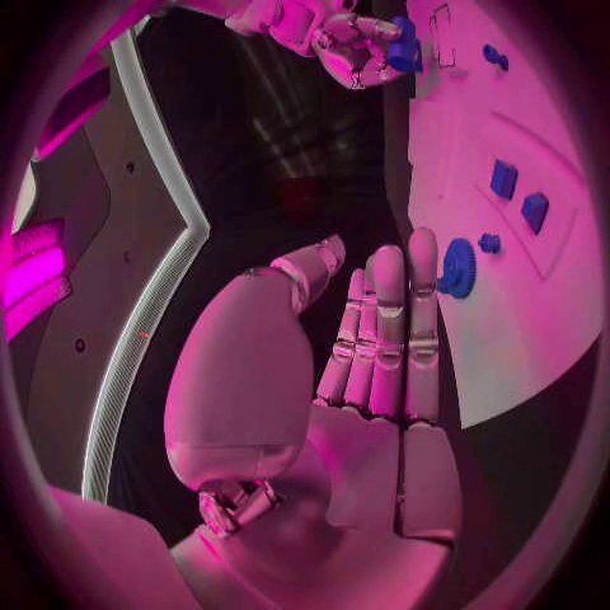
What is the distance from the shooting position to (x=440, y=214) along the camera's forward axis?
0.204 meters

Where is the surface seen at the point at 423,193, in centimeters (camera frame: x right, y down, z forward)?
(22.0, -16.9, 25.3)

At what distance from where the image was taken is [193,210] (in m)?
1.610

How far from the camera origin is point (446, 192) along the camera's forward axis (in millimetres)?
174

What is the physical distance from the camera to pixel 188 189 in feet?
4.908

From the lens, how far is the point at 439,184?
19.0 cm

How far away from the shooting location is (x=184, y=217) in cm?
154.1

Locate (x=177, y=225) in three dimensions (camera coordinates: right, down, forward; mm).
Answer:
(-1423, -705, 1491)

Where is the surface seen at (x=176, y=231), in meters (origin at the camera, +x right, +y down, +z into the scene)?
(-1.437, -0.649, 1.496)

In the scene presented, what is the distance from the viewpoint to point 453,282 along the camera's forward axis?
169 millimetres

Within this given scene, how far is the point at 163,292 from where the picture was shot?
141.8cm

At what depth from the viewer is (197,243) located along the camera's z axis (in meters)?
1.695
